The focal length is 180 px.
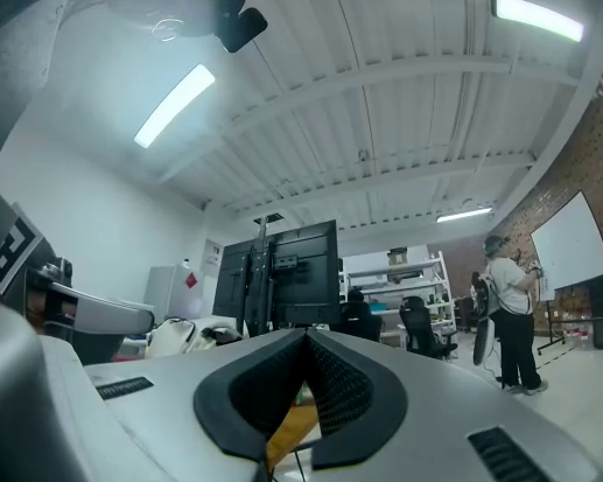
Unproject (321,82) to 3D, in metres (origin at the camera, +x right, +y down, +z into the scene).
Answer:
(0.167, -1.489, 1.312)

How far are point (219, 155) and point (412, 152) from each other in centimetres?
266.9

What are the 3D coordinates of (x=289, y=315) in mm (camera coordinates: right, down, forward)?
(-79, 487, 1096)

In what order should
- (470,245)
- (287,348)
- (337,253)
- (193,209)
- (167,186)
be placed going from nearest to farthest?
(287,348) → (337,253) → (167,186) → (193,209) → (470,245)

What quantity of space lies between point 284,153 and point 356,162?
101.8 centimetres

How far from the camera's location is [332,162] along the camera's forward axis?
7.666 feet

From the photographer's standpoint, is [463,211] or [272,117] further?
[463,211]

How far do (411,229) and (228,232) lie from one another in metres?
4.085

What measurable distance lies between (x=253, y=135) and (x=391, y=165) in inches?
76.86

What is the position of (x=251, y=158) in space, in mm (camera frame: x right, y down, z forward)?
(-701, -1143, 2268)

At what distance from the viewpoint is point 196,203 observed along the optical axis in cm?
287.7

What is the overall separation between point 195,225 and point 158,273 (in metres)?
1.141

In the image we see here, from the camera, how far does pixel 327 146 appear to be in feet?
6.828

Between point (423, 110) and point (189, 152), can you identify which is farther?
point (189, 152)

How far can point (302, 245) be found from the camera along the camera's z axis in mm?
1293

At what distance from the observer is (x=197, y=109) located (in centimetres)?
153.1

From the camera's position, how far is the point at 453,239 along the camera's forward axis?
135.65 inches

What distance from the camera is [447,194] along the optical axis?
2.780 meters

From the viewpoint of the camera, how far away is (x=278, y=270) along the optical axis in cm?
121.2

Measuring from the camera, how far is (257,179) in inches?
104.58

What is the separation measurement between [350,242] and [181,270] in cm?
357.5

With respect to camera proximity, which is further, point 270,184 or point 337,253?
point 270,184

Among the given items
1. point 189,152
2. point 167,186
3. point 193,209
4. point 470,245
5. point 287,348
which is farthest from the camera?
point 470,245
